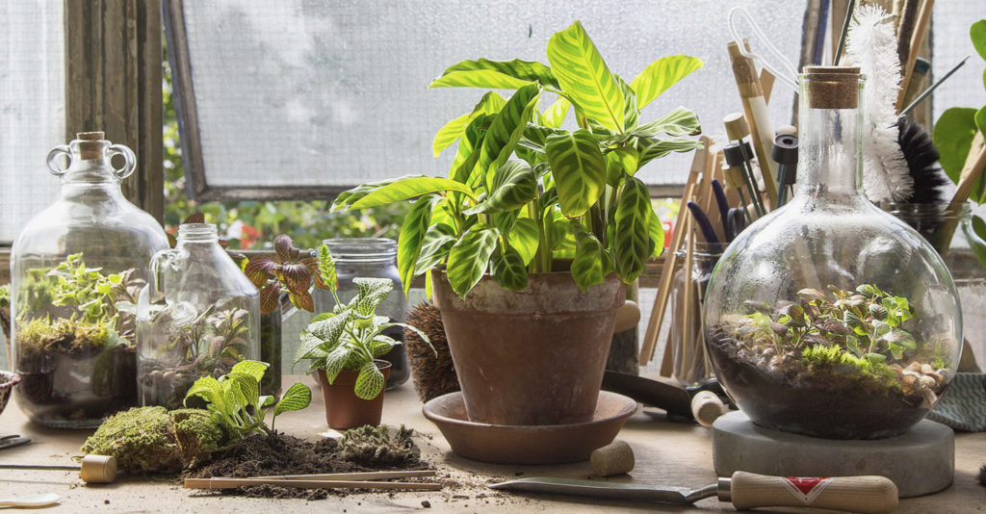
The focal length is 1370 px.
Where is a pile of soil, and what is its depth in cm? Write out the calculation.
Pixel: (311, 459)
Endpoints: (182, 475), (419, 450)
Apparent size = √((419 - 182)² + (475 - 450)²) = 238 px
Real size ≈ 23.3 cm
Distance from the camera = focal length × real size / apparent size = 1370 × 23.3 / 238 = 134.1 cm
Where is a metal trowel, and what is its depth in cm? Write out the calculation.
Pixel: (735, 492)
Endpoints: (489, 486), (895, 496)
Apparent size = √((895 - 489)² + (496 - 486)²) = 406 px
Real size ≈ 35.0 cm
Distance from the camera = focal length × real size / apparent size = 1370 × 35.0 / 406 = 118.1 cm
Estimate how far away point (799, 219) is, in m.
1.33
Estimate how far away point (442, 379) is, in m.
1.60
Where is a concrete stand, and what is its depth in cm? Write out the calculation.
Pixel: (838, 457)
Endpoints: (712, 445), (954, 463)
Apparent size = √((954 - 712)² + (463 - 445)²) = 243 px
Real size ≈ 22.3 cm
Distance from the camera = focal length × real size / apparent size = 1370 × 22.3 / 243 = 125.7 cm
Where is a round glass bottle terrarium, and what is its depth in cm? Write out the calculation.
Pixel: (831, 295)
Endpoints: (819, 67), (840, 437)
Apparent size = √((840 - 819)² + (437 - 67)²) = 371 px
Real size ≈ 35.1 cm
Distance from the camera = focal length × real size / apparent size = 1370 × 35.1 / 371 = 129.6 cm
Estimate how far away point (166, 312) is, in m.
1.48
